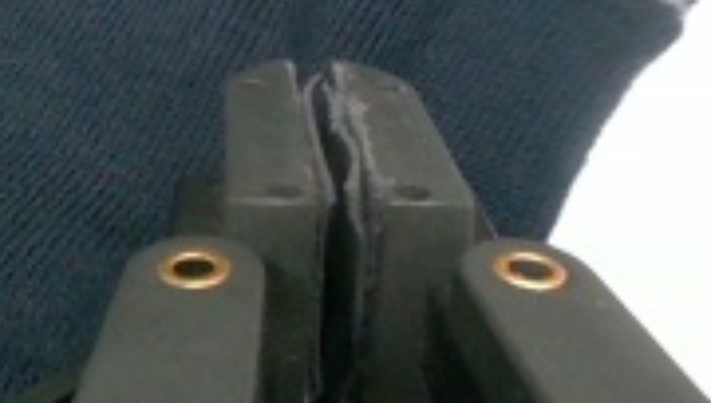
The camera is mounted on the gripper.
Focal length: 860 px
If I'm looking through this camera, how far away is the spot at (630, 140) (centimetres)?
Its depth is about 12.9 centimetres.
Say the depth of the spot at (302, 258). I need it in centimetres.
Somewhere near 8.2 centimetres.
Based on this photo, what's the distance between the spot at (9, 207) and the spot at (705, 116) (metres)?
It's about 0.109 metres.
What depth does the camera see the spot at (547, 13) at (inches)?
About 5.3 inches.
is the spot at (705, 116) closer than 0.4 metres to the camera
yes
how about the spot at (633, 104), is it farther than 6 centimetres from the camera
yes
